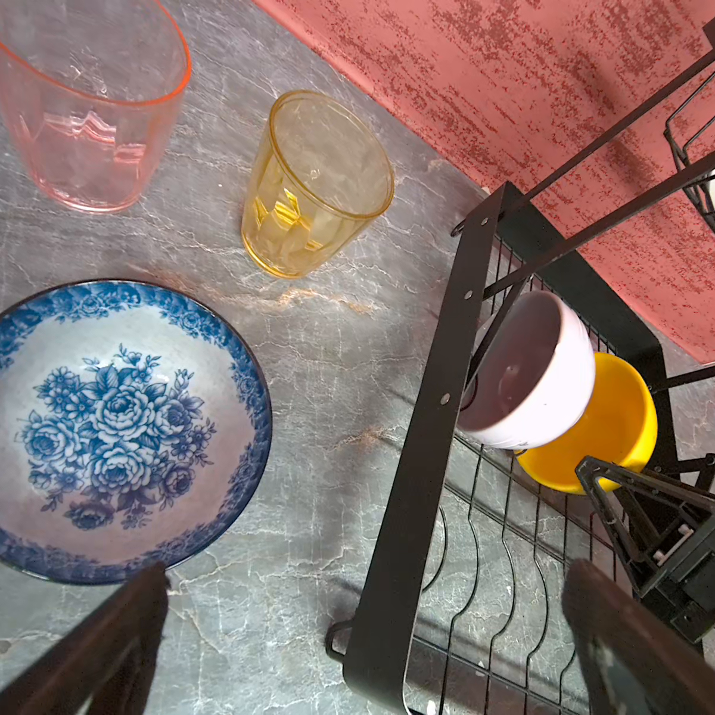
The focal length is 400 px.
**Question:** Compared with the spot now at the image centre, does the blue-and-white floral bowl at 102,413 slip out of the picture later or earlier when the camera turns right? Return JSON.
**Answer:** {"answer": "earlier"}

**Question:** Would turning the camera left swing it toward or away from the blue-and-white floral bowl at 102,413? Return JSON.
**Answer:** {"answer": "toward"}

